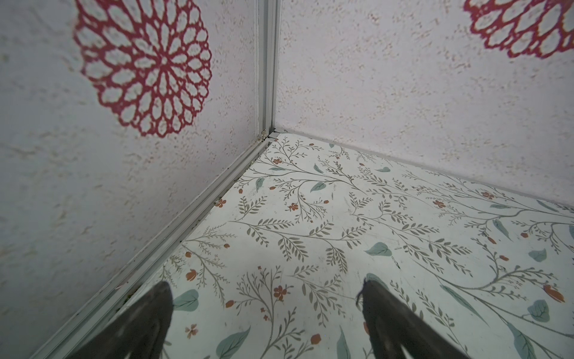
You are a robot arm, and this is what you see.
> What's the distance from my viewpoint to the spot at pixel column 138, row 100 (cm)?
23.0 centimeters
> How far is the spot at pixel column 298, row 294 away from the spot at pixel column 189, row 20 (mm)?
332 millimeters
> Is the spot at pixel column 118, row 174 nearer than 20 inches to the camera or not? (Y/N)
Y
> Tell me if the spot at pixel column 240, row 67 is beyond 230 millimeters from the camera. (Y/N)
Y
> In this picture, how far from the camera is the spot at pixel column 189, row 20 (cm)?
25.8 centimeters
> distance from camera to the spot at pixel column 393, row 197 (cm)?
31.4 centimeters
